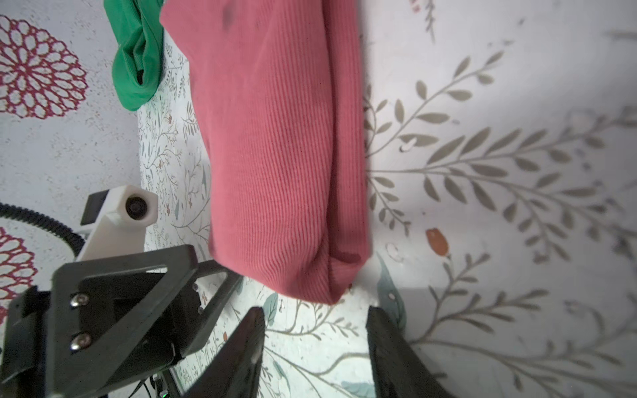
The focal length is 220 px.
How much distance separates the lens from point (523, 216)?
0.206ft

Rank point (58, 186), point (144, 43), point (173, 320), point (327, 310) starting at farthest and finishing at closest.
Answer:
point (58, 186) → point (144, 43) → point (173, 320) → point (327, 310)

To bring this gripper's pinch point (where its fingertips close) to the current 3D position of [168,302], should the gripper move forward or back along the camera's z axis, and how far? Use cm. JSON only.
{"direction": "forward", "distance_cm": 3.2}

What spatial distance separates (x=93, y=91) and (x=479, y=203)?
2.369ft

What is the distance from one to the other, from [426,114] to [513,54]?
2.6cm

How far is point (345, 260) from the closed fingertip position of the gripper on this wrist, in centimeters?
2.7

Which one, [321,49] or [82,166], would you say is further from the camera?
[82,166]

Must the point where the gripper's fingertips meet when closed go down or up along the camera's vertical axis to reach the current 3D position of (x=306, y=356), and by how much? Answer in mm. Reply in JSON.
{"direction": "down", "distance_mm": 40}

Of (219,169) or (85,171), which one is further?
(85,171)

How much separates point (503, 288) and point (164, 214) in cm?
41.9

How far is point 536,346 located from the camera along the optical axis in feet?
0.204

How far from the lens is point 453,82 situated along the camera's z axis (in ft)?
0.239

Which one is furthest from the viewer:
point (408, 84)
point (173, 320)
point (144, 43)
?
point (144, 43)

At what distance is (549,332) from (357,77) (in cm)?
9.9

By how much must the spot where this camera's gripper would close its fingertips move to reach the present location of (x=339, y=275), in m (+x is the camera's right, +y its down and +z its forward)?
(0.011, -0.016, 0.006)

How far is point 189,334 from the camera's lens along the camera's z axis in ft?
0.556

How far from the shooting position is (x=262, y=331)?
0.307 feet

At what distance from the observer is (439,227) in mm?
78

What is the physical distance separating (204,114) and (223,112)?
41 millimetres

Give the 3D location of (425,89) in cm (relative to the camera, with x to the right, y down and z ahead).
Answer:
(3.9, -3.5, 7.9)

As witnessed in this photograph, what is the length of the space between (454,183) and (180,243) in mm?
332

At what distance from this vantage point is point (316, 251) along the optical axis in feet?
0.323

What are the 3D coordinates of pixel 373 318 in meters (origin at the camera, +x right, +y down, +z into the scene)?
(0.022, 0.045, 0.086)

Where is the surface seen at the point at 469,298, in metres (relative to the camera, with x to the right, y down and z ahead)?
(0.050, 0.032, 0.073)

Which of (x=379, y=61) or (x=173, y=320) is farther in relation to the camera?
(x=173, y=320)

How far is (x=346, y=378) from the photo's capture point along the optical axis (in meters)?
0.111

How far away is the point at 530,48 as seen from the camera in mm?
60
